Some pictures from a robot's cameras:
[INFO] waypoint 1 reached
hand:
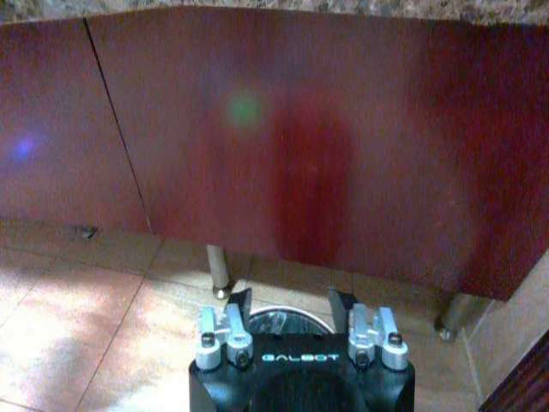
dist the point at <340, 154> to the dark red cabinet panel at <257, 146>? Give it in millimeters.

138 mm

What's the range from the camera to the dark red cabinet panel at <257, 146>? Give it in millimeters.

471 mm

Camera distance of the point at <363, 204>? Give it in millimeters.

494 mm

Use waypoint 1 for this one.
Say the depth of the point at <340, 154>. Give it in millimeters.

451 mm

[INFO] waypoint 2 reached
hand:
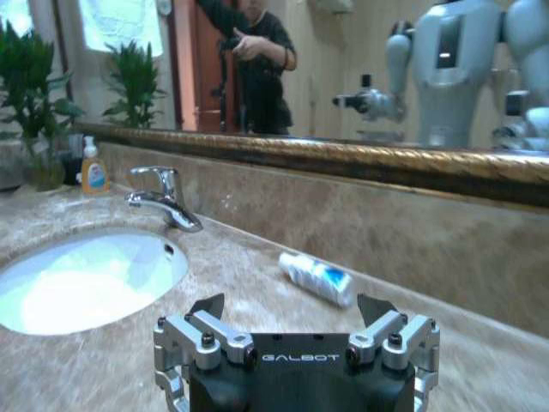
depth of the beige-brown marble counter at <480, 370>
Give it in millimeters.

327 mm

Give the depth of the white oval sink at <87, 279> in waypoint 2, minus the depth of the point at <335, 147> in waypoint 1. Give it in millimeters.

120 mm

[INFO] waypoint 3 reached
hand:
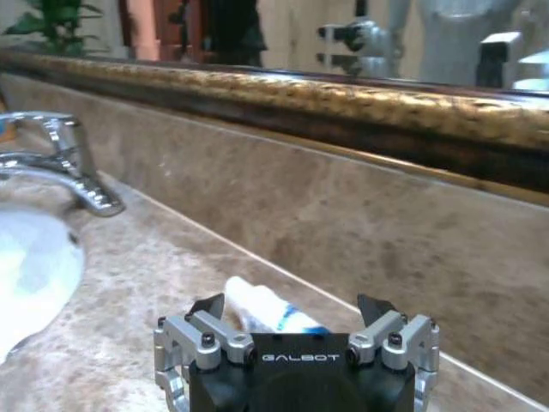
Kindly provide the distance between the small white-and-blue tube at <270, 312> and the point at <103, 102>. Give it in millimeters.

492 mm

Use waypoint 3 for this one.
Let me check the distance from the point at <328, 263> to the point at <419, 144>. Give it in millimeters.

134 mm

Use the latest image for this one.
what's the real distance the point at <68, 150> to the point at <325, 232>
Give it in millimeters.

431 mm

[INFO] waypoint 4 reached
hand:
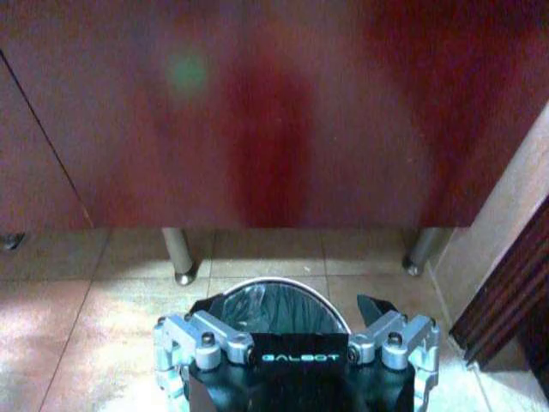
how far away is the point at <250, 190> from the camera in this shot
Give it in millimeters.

500 mm

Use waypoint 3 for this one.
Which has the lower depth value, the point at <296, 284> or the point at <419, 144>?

the point at <419, 144>

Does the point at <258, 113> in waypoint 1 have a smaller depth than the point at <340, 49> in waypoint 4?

no

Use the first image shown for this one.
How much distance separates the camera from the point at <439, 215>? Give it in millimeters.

477 mm

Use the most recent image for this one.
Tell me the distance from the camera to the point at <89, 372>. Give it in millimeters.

605 mm

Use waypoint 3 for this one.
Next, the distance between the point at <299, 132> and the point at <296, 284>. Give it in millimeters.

136 mm

